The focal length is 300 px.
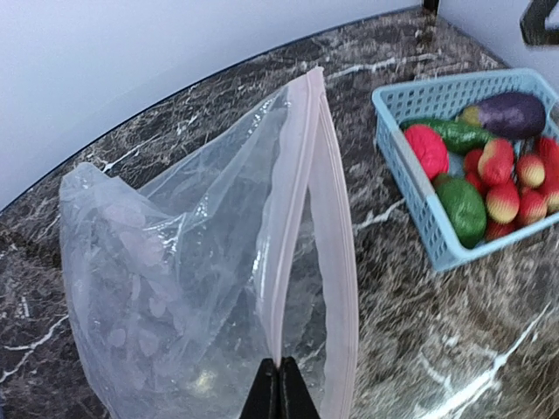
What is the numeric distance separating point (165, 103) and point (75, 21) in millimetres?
220

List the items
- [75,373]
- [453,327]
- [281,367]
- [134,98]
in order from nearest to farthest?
[281,367] < [453,327] < [75,373] < [134,98]

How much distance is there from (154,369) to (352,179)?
32.1cm

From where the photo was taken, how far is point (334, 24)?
540 mm

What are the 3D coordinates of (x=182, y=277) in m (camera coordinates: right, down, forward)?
(-0.101, 0.074, 0.320)

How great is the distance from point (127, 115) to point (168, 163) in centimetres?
18.8

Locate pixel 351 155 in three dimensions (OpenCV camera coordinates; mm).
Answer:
(102, -70, 371)

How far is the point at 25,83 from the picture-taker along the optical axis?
1.145 feet

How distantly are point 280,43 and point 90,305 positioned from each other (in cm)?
55.9

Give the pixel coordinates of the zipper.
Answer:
(293, 219)

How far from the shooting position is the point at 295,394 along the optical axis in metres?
0.068

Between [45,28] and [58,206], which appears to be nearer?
[45,28]

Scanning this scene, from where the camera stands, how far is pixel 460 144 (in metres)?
0.320

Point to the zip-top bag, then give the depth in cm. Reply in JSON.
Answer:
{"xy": [174, 287], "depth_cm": 31.6}

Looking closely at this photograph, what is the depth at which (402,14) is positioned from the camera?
1.713 feet

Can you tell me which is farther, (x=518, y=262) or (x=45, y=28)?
(x=45, y=28)

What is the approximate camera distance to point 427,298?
0.908 ft

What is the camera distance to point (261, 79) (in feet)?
1.538

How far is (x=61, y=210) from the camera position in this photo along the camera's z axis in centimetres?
41.6
